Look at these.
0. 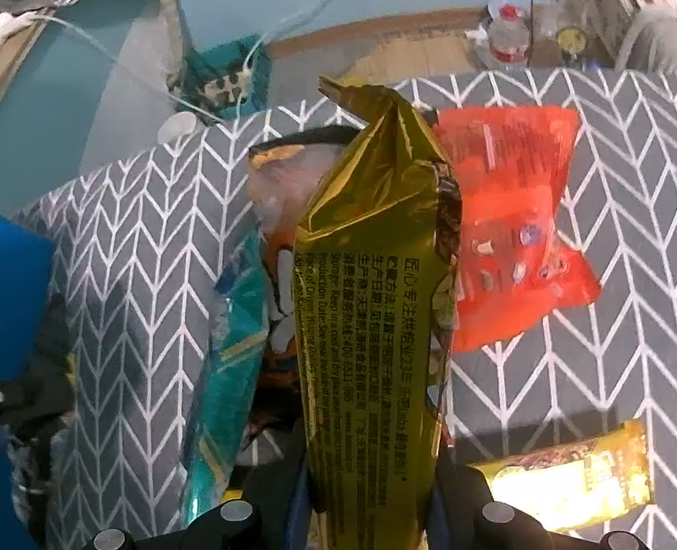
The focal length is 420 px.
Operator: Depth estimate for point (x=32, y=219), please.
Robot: Roughly 36.0cm.
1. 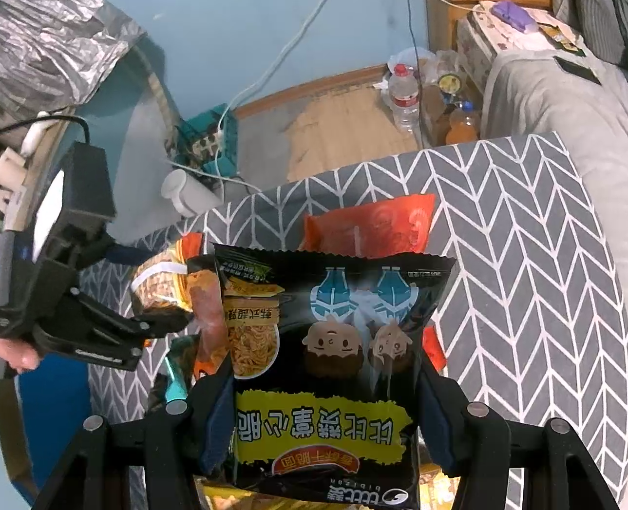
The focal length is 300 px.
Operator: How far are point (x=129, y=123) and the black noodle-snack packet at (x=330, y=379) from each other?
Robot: Roughly 122.9cm in a straight line.
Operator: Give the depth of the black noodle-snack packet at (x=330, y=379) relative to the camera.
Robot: It's roughly 8.5cm from the lens.
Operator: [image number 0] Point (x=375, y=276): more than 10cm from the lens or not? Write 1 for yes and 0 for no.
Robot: 0
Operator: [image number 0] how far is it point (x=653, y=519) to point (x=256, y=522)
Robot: Estimated: 21.0cm.
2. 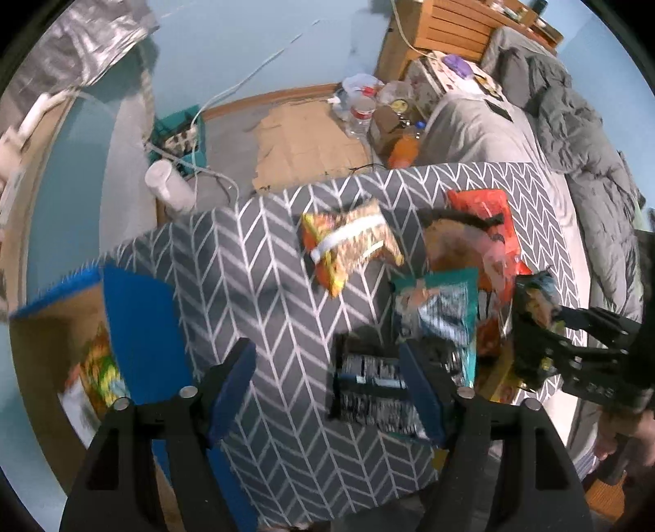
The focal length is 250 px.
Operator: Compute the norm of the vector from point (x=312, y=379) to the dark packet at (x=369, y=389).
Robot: Straight line: 5.9cm.
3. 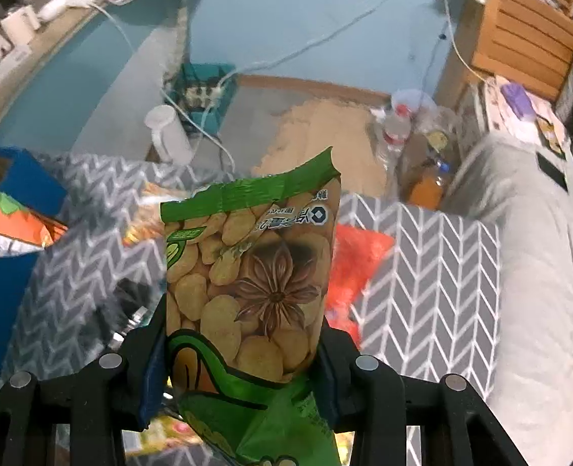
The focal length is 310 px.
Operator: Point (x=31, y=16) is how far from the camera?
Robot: I'd estimate 48.3cm.
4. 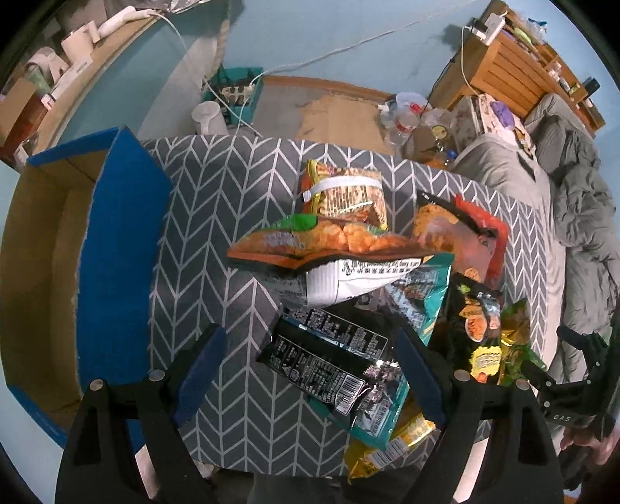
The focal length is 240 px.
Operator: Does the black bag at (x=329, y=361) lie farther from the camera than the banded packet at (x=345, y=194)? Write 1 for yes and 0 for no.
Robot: 0
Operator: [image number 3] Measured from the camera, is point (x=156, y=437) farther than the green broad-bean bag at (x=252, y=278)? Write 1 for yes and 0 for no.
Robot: 1
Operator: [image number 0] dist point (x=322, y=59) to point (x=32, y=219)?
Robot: It's about 113.8cm.
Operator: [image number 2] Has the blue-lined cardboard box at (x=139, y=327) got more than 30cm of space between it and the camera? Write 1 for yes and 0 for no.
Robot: 0
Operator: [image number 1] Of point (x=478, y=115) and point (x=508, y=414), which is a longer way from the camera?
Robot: Point (x=478, y=115), I'd say.
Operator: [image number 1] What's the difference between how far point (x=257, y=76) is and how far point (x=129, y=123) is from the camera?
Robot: Looks like 18.4cm.
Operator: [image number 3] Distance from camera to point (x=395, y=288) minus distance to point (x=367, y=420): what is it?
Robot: Depth difference is 25.0cm.
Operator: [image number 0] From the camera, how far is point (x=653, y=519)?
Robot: Approximately 14.6cm.
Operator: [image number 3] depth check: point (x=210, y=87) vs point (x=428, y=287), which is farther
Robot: Probably point (x=210, y=87).
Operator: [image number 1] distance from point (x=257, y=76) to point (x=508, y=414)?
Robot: approx 134.6cm
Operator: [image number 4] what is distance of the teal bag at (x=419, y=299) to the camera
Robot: Around 15.7cm.
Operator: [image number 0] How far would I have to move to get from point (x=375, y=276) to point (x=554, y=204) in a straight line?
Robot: Close to 15.2cm.
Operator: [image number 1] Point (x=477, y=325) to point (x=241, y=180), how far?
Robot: ~113.7cm
